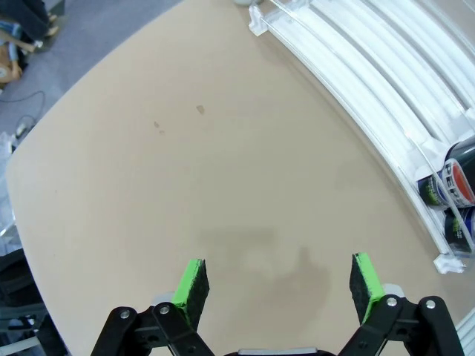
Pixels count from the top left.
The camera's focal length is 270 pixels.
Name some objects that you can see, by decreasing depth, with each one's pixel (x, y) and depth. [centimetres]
dark cylindrical can: [454, 236]; 20.3 cm
dark cylindrical can: [457, 175]; 15.9 cm

